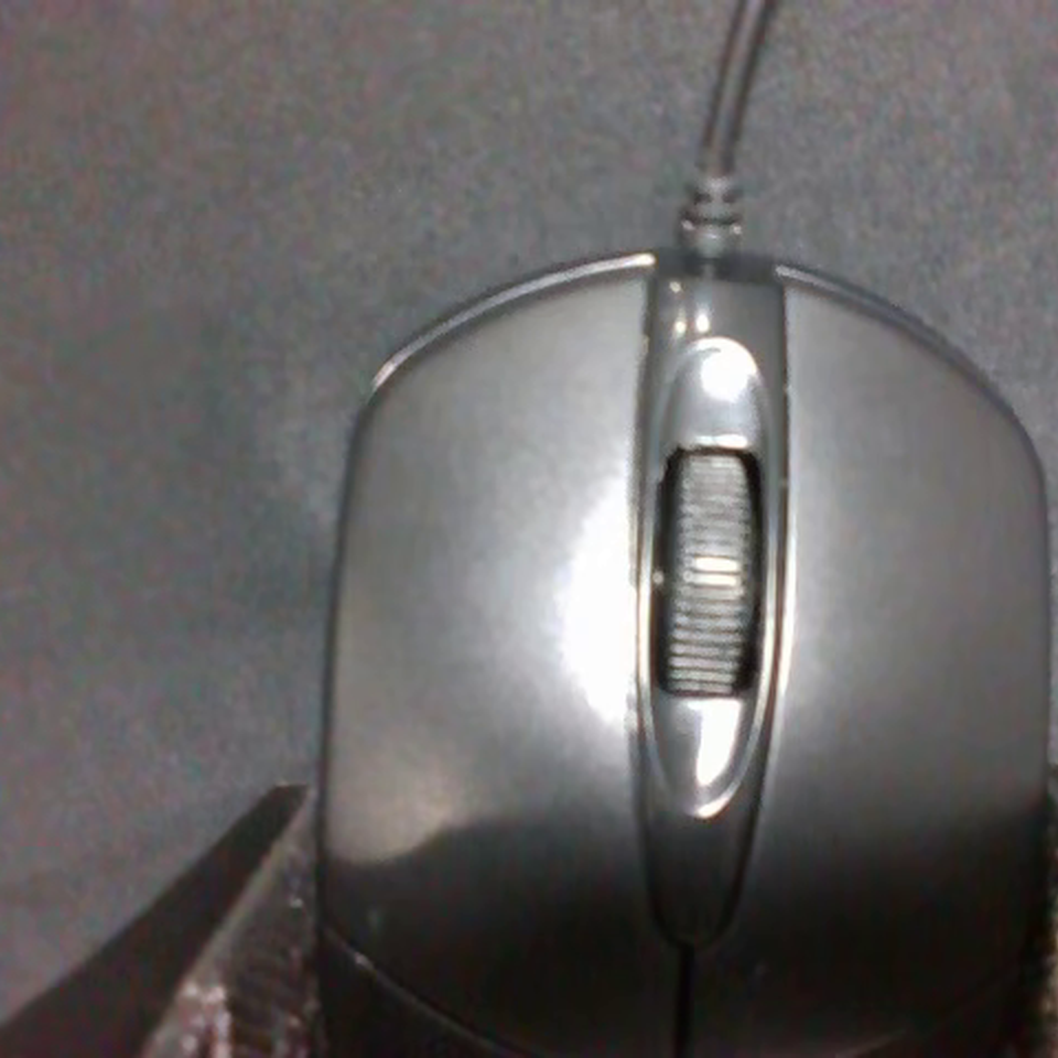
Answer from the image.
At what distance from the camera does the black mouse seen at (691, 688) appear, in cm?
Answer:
10.3 centimetres.
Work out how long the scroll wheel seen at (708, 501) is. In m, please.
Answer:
0.019 metres.
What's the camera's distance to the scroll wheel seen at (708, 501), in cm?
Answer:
10.4 centimetres.
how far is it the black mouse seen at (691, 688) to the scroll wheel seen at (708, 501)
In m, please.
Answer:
0.015 metres.
